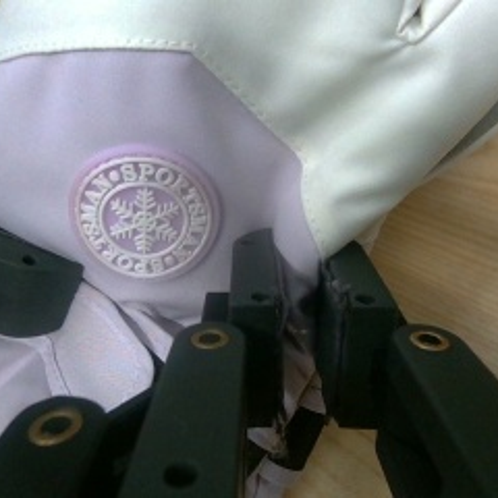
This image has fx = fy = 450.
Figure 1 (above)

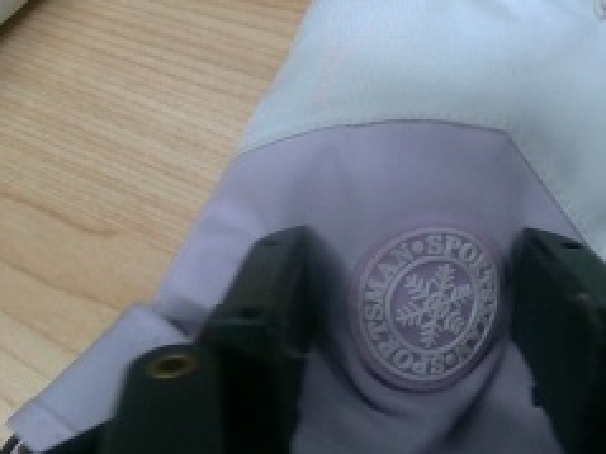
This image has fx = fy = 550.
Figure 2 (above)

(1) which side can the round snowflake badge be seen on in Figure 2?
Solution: right
